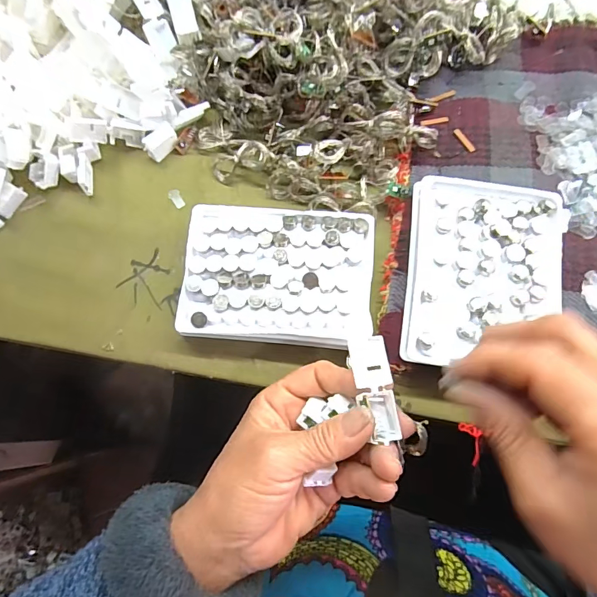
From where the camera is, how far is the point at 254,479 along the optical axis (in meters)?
0.203

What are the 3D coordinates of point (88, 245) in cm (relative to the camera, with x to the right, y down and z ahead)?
(-16.1, -4.1, 31.2)

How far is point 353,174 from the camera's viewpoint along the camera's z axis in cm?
32.7

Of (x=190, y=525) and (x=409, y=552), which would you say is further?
(x=409, y=552)

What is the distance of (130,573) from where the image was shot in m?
0.203

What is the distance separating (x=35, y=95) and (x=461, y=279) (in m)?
0.340

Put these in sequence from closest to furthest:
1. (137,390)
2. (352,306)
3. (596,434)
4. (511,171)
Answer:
1. (596,434)
2. (352,306)
3. (511,171)
4. (137,390)

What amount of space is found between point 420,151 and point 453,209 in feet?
0.198

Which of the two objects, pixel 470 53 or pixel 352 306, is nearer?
pixel 352 306

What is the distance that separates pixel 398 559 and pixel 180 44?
42.4cm

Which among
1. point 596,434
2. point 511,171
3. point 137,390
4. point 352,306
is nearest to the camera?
point 596,434

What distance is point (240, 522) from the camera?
20.1 cm

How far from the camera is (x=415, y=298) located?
270mm

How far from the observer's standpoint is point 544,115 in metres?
0.322

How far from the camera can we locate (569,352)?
0.166m

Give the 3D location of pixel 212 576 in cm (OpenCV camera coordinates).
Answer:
(-4.6, 14.8, 21.6)

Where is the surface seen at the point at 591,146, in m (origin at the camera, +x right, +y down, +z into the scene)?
(0.213, -0.111, 0.305)

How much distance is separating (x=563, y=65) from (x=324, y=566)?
16.99 inches

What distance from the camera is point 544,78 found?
329 millimetres

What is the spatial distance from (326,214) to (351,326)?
83 millimetres

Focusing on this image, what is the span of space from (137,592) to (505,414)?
0.194m

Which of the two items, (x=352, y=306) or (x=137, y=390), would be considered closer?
(x=352, y=306)

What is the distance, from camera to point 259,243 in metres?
0.286
